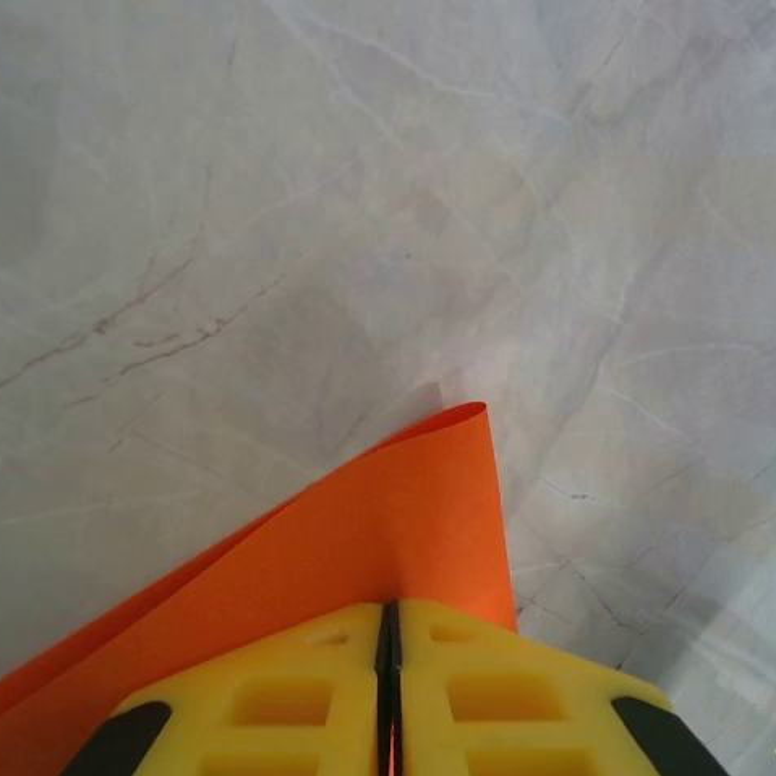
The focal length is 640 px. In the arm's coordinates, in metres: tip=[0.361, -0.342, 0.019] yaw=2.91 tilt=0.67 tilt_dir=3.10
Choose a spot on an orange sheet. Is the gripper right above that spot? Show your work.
Orange sheet: at (402, 522)
Spot straight below the gripper: (384, 629)
Error right in the image ≈ 0.001 m
Error up in the image ≈ 0.019 m
Image right, in the arm's axes = (cos(yaw), sin(yaw)) = (cos(2.91), sin(2.91)) = (-0.973, 0.230)
Image up, in the arm's axes = (-sin(yaw), cos(yaw)) = (-0.230, -0.973)
Move = error right * image right + error up * image up = 0.001 * (-0.973, 0.230) + 0.019 * (-0.230, -0.973) = (-0.005, -0.018) m
Goal = tip + move = (0.361, -0.342) + (-0.005, -0.018) = (0.356, -0.360) m
Distance to move = sqrt((-0.005)^2 + (-0.018)^2) = 0.019 m
Lined up (within 0.02 m)? 0.019 < 0.02, so yes
